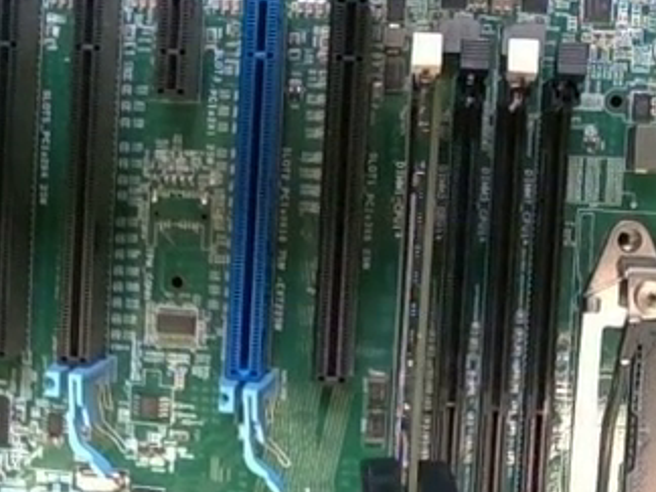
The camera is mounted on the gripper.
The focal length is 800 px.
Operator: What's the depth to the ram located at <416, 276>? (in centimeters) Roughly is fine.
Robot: 19 centimeters
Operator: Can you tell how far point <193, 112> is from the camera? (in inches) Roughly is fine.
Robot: 8 inches
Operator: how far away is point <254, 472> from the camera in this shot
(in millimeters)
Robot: 201 millimeters
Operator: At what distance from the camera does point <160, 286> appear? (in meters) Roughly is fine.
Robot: 0.20 meters
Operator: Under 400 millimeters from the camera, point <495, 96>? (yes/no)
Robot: yes
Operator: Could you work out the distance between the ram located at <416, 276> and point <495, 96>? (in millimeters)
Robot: 46 millimeters
